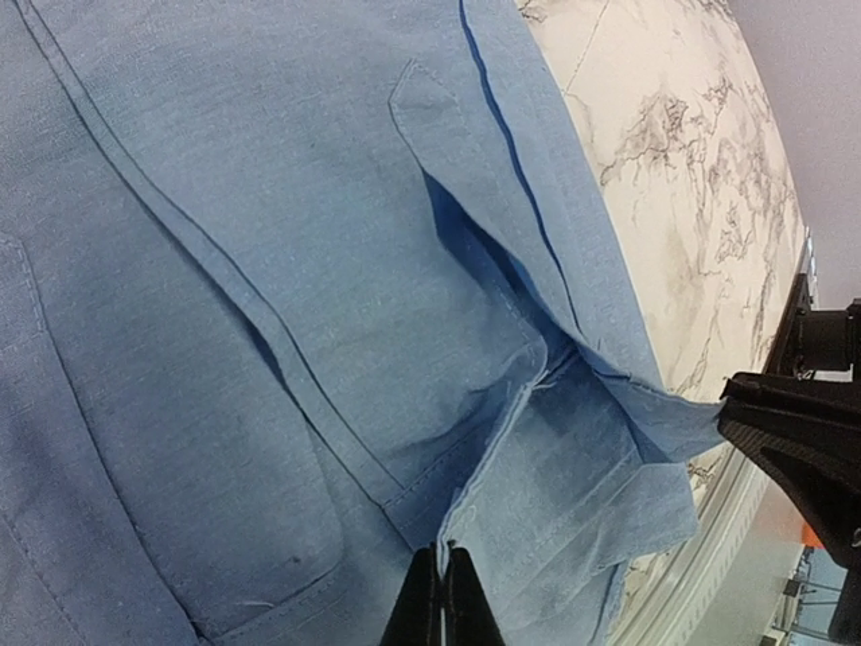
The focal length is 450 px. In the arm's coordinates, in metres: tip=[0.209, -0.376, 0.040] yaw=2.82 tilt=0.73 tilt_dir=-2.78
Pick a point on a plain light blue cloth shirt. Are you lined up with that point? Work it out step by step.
Plain light blue cloth shirt: at (324, 333)
Where the gripper would land if it went straight down: (390, 531)
Offset right in the picture ≈ -0.017 m
Offset up in the picture ≈ 0.053 m
Picture right, in the arm's axes = (cos(yaw), sin(yaw)) = (cos(2.82), sin(2.82)) = (-0.949, 0.316)
Picture up, in the arm's axes = (-sin(yaw), cos(yaw)) = (-0.316, -0.949)
Move = offset right × picture right + offset up × picture up = -0.017 × (-0.949, 0.316) + 0.053 × (-0.316, -0.949) = (-0.001, -0.056) m
New position = tip + move = (0.209, -0.376) + (-0.001, -0.056) = (0.208, -0.432) m
Distance to move = √((-0.001)² + (-0.056)²) = 0.056 m
Lined up (within 0.02 m)? 0.056 ≥ 0.02, so no
